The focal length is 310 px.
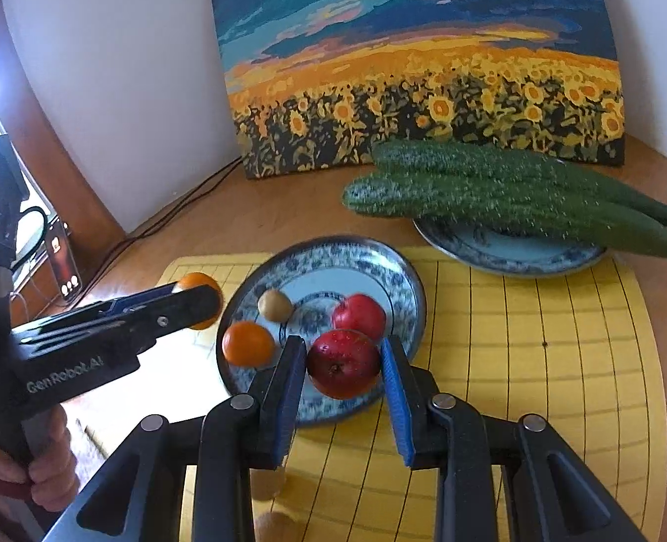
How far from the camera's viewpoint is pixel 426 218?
20.1 cm

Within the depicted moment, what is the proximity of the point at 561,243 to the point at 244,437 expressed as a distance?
0.722ft

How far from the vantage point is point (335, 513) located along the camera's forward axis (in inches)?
4.81

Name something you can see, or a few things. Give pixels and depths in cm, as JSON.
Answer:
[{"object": "small brown fruit", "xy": [275, 306], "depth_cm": 20.3}, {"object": "sunflower painting", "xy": [419, 57], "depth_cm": 24.8}, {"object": "yellow grid mat", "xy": [543, 354], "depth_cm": 14.0}, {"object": "red apple", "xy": [343, 369], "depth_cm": 11.1}]

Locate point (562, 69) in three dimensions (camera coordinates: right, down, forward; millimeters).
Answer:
(228, -202, 187)

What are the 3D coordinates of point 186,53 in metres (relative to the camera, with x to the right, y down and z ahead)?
(-0.237, -0.341, 0.348)

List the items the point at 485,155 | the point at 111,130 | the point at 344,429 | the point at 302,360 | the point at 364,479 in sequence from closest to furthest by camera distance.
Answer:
the point at 302,360 < the point at 364,479 < the point at 344,429 < the point at 485,155 < the point at 111,130

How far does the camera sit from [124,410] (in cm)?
20.7

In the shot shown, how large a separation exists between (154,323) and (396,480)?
140 millimetres

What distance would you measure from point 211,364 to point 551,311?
0.244 metres

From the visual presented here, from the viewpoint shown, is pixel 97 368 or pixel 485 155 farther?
pixel 485 155

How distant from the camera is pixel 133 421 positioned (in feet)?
0.647

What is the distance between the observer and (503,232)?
0.200 m

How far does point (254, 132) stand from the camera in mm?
370

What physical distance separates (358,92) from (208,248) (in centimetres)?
24.7

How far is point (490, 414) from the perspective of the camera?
0.434 feet

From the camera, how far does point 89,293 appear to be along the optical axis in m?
0.398

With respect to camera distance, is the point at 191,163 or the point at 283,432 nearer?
the point at 283,432
